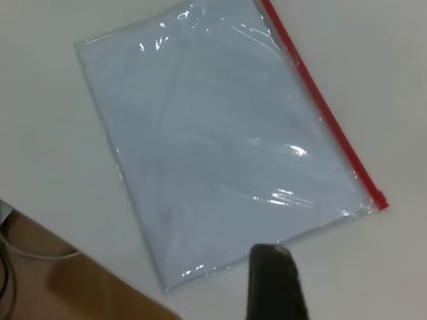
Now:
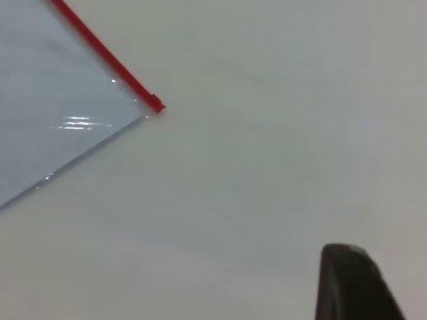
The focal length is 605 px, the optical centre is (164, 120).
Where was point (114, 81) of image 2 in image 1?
[345, 168]
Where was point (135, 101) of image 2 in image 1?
[361, 193]
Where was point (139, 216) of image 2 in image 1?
[345, 303]
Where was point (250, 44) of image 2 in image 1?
out of view
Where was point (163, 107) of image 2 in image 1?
[387, 205]
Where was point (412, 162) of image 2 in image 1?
out of view
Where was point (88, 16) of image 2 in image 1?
[333, 101]
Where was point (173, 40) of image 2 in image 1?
[410, 138]
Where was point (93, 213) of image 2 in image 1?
[305, 289]
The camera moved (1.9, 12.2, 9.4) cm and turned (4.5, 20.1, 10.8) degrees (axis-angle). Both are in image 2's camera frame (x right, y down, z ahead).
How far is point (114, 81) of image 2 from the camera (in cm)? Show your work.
Match in image 1: (345, 168)
Lens distortion: small
With the camera's turn undone = (345, 168) rotated by (-4.5, -20.1, -10.8) degrees = (139, 199)
Shift in y = 199 − 81 = 118 px
Pixels from centre = 199 − 120 = 79 px
Depth = (focal length × move down − pixels from centre × move ahead) / shift = (605 × 12.2 − 79 × 9.4) / 118 = (7381 − 742.6) / 118 = 6638.4 / 118 = 56.3 cm
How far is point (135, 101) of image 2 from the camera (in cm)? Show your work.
Match in image 1: (361, 193)
Lens distortion: small
With the camera's turn undone = (361, 193) rotated by (-4.5, -20.1, -10.8) degrees = (158, 220)
Shift in y = 220 − 101 = 119 px
Pixels from centre = 220 − 120 = 100 px
Depth = (focal length × move down − pixels from centre × move ahead) / shift = (605 × 12.2 − 100 × 9.4) / 119 = (7381 − 940) / 119 = 6441 / 119 = 54.1 cm
